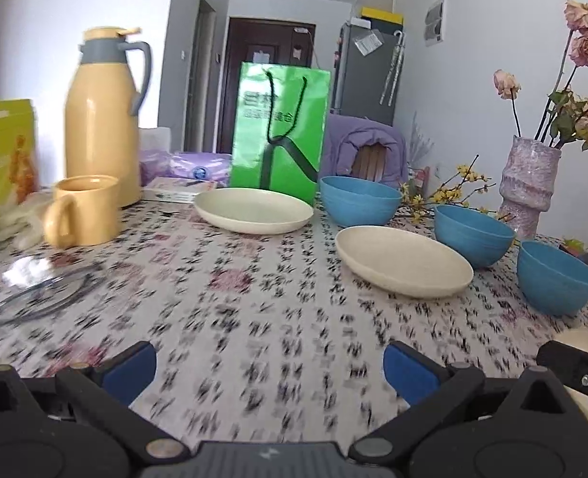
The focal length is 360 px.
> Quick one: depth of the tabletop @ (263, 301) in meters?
0.36
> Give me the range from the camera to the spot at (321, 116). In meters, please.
0.65
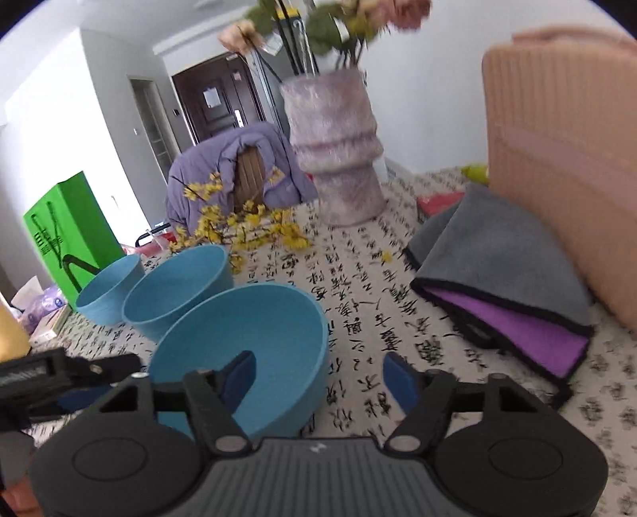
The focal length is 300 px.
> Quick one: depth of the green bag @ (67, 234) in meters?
0.42
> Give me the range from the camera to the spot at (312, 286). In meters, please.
0.35
